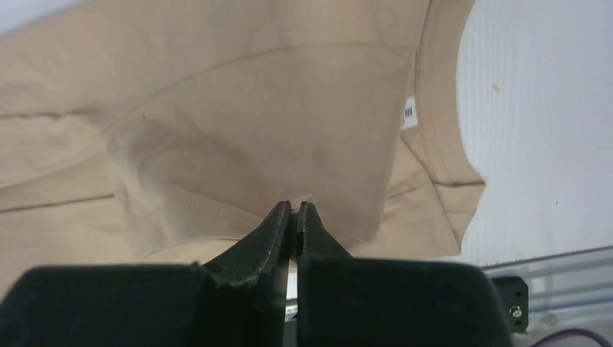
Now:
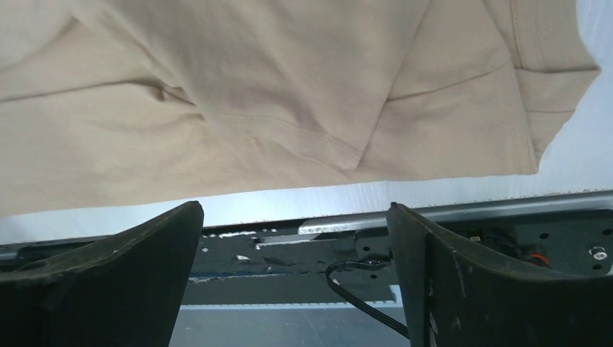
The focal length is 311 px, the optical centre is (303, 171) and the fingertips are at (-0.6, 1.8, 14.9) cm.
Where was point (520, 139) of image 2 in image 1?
[444, 231]
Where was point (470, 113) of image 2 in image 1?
[408, 214]
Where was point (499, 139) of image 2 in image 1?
[429, 231]
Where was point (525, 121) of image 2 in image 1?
[445, 218]
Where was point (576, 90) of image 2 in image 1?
[474, 197]
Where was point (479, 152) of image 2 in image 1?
[418, 241]
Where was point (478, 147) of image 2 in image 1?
[416, 237]
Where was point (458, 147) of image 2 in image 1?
[403, 238]
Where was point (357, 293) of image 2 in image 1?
out of view
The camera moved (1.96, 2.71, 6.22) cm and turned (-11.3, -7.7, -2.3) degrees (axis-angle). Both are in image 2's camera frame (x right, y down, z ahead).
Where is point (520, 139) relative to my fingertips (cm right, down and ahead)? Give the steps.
Same point in image 1: (444, 231)
Lens distortion: small
Without the rotation = (444, 231) rotated by (11.3, 7.7, 2.3) degrees = (493, 178)
Parallax in y = 178 − 139 = 39 px
Pixels from centre = 178 − 171 = 7 px
Depth = (focal length × move down − pixels from centre × move ahead) ÷ parallax = (311 × 2.71 − 7 × 6.22) ÷ 39 = (842.81 − 43.54) ÷ 39 = 799.27 ÷ 39 = 20.5 cm
Right of the camera ≈ 14.5 cm
Down from the camera ≈ -2.1 cm
Offset = (right, down, depth) − fingertips = (14.5, -2.1, 20.5) − (-0.6, 1.8, 14.9) = (15.1, -3.9, 5.6) cm
Between the fingers? no
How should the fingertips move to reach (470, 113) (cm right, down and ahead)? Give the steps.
Same point in image 1: (408, 214)
Lens distortion: small
Without the rotation = (408, 214) rotated by (11.3, 7.7, 2.3) degrees = (455, 158)
Parallax in y = 158 − 113 = 45 px
Pixels from centre = 158 − 171 = -13 px
Depth = (focal length × move down − pixels from centre × move ahead) ÷ parallax = (311 × 2.71 − (-13) × 6.22) ÷ 45 = (842.81 − (-80.86)) ÷ 45 = 923.67 ÷ 45 = 20.5 cm
Right of the camera ≈ 11.2 cm
Down from the camera ≈ -3.9 cm
Offset = (right, down, depth) − fingertips = (11.2, -3.9, 20.5) − (-0.6, 1.8, 14.9) = (11.8, -5.7, 5.6) cm
Between the fingers? no
